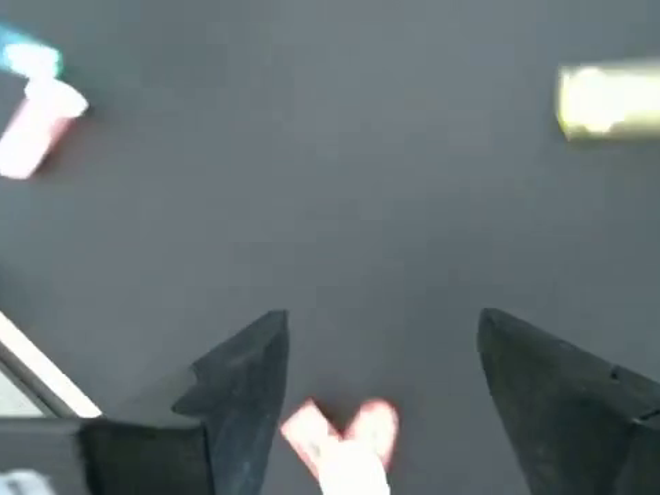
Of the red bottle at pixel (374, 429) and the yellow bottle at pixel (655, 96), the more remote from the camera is the red bottle.
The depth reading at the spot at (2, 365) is 0.312 m.
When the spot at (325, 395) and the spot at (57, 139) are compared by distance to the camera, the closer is the spot at (325, 395).
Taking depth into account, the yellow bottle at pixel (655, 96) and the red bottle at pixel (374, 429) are 0.196 m apart.
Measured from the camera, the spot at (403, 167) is 0.229 m away.
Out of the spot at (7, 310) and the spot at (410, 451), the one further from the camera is the spot at (7, 310).
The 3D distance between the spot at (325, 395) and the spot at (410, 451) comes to 0.055 m.
